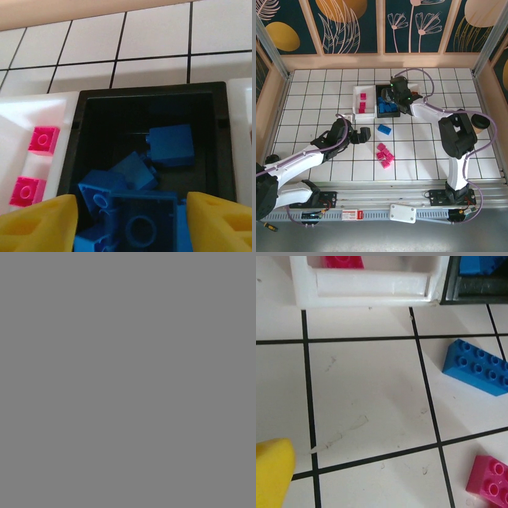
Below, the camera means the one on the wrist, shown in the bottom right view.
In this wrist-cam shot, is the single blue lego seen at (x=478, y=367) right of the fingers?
Yes.
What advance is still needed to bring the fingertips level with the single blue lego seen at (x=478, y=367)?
About 130 mm.
